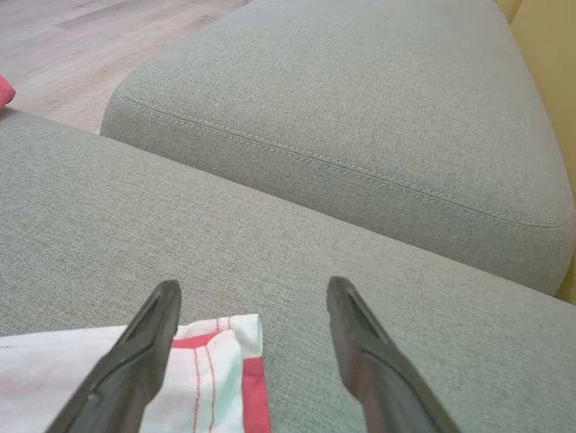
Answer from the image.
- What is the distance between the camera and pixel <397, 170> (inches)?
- The distance from the camera to pixel <397, 170> is 14.8 in.
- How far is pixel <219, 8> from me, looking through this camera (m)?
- Pixel <219, 8> lies at roughly 1.956 m from the camera.
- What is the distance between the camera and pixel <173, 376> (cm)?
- From where the picture was taken, pixel <173, 376> is about 12.2 cm away.
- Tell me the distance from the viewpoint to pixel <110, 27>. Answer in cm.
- Pixel <110, 27> is at a depth of 153.6 cm.
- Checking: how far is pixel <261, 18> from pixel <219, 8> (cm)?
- Pixel <261, 18> and pixel <219, 8> sit about 157.7 cm from each other.
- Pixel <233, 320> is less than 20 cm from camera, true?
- yep
